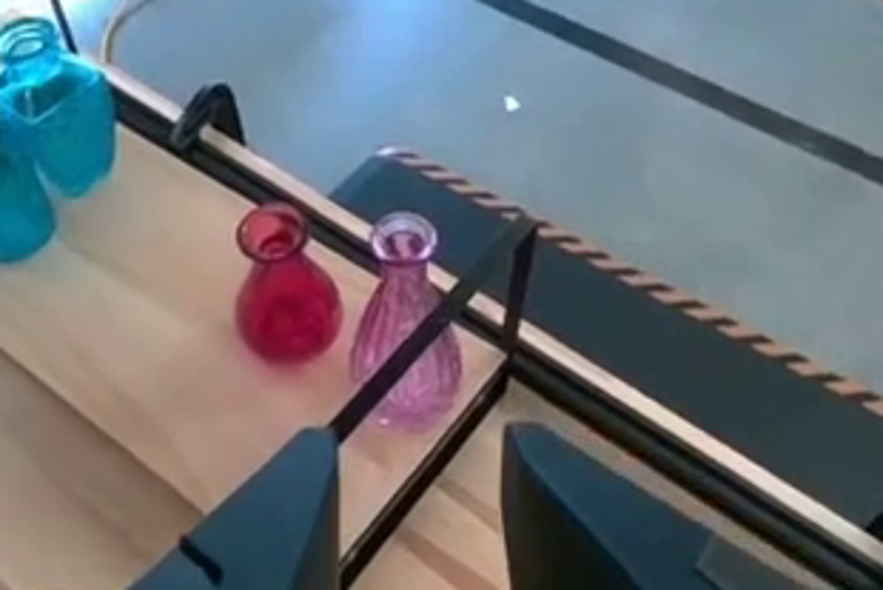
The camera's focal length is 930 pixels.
Tell me if the red vase at column 289, row 306 would slide into a 3.6 inches opening without touching the sides. (Y/N)
Y
